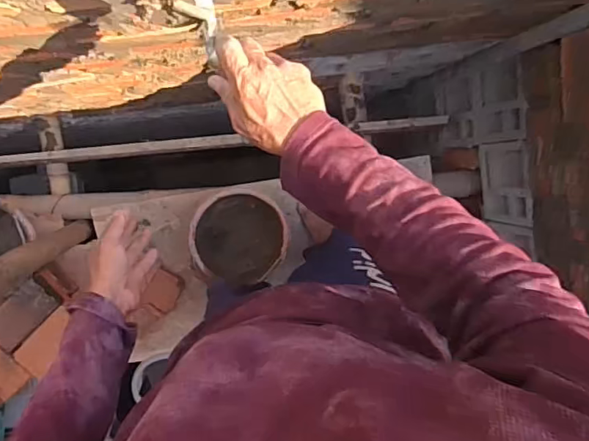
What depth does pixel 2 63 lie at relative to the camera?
758 millimetres

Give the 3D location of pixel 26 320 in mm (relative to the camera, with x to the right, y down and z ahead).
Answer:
(-654, 244, 1098)

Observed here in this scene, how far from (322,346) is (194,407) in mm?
110

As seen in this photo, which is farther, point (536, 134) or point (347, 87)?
point (347, 87)

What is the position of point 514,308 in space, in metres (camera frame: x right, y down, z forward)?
(0.150, 0.061, 0.354)

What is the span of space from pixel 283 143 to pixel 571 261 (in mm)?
831

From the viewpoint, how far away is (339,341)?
37.5 cm

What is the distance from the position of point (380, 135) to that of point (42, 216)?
1.088 meters

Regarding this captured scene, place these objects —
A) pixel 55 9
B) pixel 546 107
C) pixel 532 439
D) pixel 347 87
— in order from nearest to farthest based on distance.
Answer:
pixel 532 439
pixel 55 9
pixel 546 107
pixel 347 87

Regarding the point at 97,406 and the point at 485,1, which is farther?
the point at 485,1

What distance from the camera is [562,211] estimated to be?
1.063m

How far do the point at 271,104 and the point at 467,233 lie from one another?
0.694ft

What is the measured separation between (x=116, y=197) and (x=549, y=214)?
41.41 inches

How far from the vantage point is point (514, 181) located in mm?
1194

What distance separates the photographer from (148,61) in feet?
2.771

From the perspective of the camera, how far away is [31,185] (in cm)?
188.3

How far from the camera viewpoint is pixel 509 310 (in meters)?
0.355

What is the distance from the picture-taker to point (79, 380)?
442 millimetres

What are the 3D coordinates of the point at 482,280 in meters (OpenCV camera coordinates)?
(0.136, 0.045, 0.373)

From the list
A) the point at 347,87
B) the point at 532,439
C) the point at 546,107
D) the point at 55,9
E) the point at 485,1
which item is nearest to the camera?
the point at 532,439

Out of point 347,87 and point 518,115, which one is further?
point 347,87

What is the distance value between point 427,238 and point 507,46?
0.883 m

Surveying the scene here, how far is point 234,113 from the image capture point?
0.488 m
